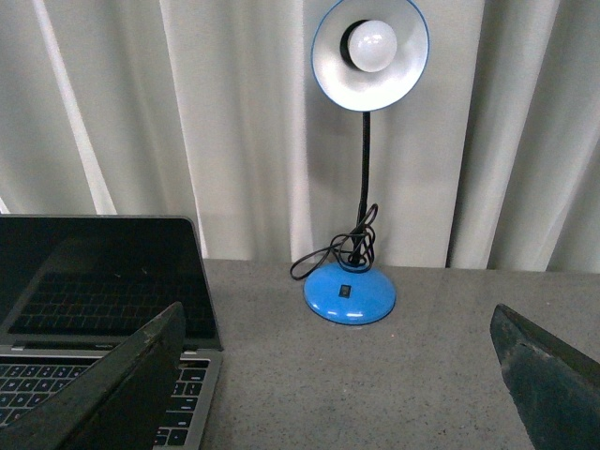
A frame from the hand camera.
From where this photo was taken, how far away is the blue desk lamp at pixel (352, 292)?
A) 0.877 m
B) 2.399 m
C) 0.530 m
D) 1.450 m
C
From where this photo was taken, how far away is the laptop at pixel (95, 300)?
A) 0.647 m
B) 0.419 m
B
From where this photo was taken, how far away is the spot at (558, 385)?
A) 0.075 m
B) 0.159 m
A
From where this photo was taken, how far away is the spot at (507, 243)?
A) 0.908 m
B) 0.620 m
B
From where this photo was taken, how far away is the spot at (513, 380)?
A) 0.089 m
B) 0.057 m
A
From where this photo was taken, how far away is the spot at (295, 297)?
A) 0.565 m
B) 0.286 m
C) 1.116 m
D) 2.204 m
A
